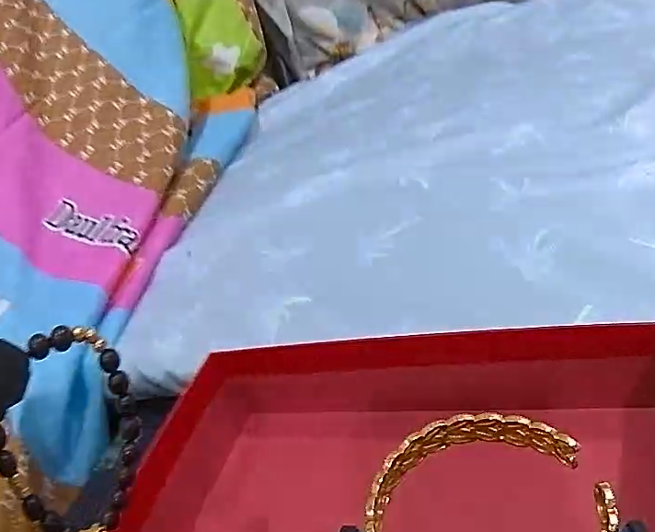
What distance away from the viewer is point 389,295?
0.314 meters

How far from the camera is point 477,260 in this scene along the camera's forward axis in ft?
1.008

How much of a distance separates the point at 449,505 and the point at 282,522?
8.4 cm

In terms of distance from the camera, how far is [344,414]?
0.289 meters

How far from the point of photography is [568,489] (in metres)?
0.199

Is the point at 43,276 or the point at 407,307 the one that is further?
the point at 43,276

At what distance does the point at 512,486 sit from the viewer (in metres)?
0.213

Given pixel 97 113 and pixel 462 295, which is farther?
pixel 97 113

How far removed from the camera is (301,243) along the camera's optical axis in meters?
0.407

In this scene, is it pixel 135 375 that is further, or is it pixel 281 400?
pixel 135 375

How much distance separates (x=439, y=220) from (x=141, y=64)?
0.463 meters

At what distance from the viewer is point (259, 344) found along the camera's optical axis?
327mm

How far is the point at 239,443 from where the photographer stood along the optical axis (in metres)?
0.313

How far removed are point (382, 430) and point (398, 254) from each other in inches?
4.54

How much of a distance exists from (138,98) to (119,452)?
1.326 feet

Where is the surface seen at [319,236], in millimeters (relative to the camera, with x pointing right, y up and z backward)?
(-6, 21, -405)

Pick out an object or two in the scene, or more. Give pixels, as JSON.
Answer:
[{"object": "gold bangle", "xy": [493, 526]}]

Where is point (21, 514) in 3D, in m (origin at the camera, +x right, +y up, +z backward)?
(-0.232, -0.153, -0.341)
